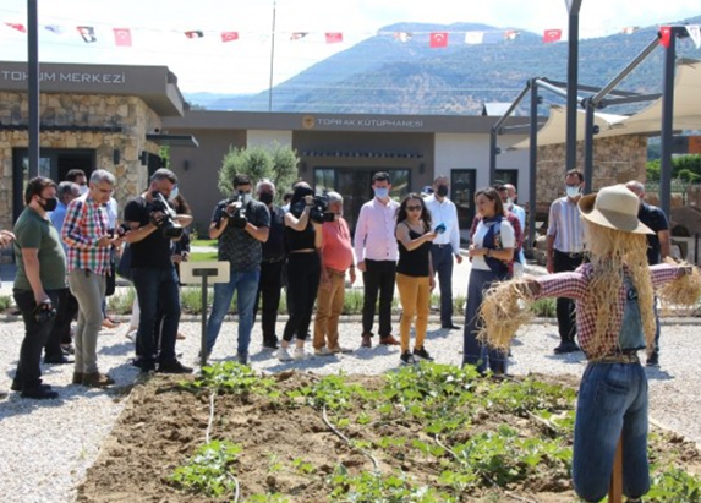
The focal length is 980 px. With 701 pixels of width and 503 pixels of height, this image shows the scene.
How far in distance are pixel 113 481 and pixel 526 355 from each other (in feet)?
20.3

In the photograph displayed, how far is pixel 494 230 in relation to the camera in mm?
8705

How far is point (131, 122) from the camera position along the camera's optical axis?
64.9 feet

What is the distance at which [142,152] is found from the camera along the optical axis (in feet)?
68.3

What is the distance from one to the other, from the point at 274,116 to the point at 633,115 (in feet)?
46.3

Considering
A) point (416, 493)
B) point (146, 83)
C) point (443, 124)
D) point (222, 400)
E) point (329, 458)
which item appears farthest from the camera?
point (443, 124)

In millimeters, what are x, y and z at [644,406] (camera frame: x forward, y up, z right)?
(4791, -755, 1427)

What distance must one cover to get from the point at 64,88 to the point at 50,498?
1479cm

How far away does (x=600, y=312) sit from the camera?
468 centimetres

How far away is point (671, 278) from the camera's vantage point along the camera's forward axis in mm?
5128

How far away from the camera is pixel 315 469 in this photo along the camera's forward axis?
591 centimetres

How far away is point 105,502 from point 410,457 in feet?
6.45

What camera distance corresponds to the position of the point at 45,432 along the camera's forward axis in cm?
721

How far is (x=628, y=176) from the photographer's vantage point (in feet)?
92.3

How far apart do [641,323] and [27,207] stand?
5594 millimetres

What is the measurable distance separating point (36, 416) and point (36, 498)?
6.95 feet

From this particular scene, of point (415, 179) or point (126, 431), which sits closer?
point (126, 431)

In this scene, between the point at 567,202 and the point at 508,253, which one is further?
the point at 567,202

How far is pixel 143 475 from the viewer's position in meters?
5.90

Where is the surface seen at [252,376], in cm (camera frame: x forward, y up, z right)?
(847, -108, -84)

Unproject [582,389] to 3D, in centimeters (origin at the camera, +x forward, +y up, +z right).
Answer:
(471, -66, 111)

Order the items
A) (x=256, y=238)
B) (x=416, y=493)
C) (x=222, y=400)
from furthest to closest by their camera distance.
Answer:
(x=256, y=238) > (x=222, y=400) > (x=416, y=493)

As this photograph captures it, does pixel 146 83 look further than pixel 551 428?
Yes
